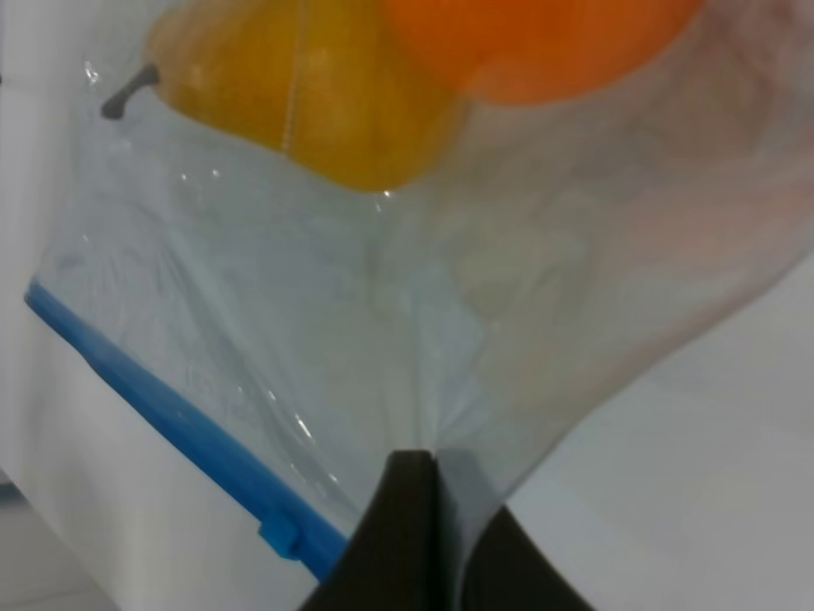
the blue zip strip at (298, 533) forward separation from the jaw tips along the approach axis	13.9 centimetres
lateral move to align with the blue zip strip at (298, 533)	4.4 centimetres left
